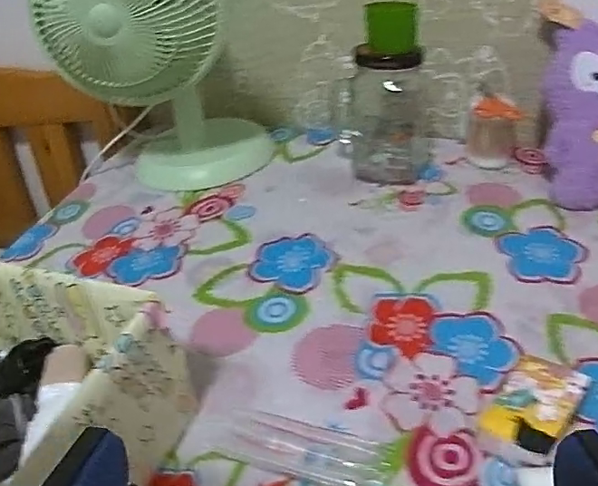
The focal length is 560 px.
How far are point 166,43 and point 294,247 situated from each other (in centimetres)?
22.7

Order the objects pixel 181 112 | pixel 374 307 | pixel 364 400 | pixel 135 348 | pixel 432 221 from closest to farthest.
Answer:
pixel 135 348, pixel 364 400, pixel 374 307, pixel 432 221, pixel 181 112

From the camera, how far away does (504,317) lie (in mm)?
401

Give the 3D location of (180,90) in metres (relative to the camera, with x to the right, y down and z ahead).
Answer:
(-0.122, -0.157, 0.550)

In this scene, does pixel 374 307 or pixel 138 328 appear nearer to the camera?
pixel 138 328

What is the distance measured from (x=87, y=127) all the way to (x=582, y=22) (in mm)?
718

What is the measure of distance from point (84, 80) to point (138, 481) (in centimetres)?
41.3

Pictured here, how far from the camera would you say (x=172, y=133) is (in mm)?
712

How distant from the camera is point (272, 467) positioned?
0.312 m

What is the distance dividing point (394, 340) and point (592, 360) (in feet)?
0.480

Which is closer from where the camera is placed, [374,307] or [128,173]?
[374,307]

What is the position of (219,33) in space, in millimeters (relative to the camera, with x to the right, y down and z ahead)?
(-77, -199, 501)

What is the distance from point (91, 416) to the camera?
247 millimetres

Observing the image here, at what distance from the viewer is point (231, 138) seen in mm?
672

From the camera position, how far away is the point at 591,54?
0.510 m

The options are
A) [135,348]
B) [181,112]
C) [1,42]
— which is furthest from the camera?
[1,42]

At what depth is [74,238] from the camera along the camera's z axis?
1.836 feet

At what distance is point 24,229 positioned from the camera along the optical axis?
3.224 ft

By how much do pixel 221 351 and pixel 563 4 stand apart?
521mm

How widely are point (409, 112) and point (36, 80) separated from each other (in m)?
0.583

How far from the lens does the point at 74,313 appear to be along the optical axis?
0.333 metres

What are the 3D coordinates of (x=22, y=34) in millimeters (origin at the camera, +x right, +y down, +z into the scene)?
(-448, -340, 777)

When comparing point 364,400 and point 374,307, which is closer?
point 364,400
